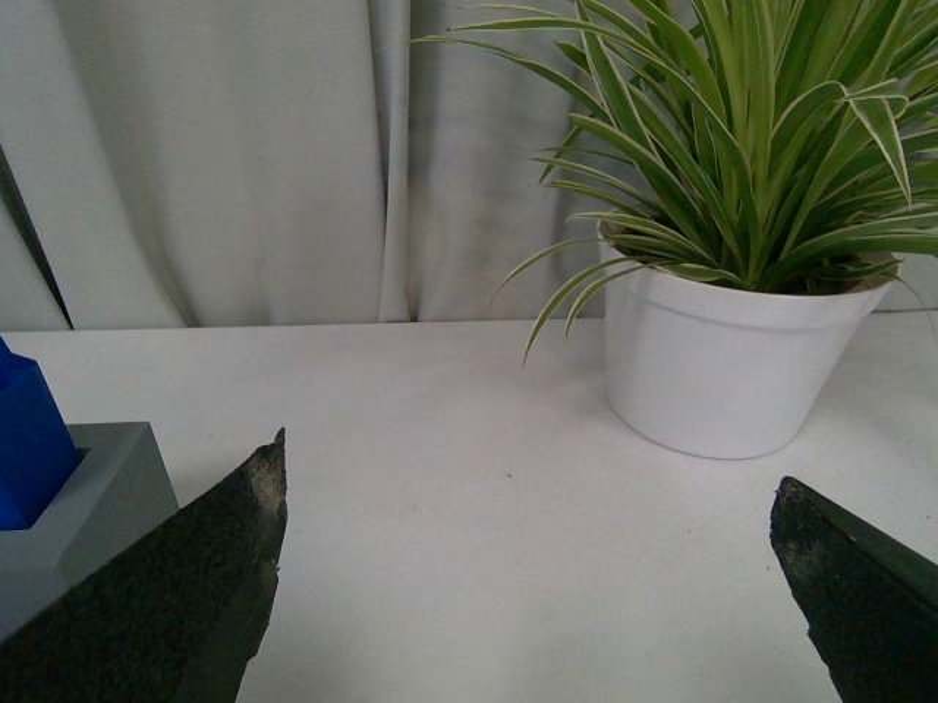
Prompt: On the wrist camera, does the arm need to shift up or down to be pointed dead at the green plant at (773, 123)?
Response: up

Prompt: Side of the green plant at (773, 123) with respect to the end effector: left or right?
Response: right

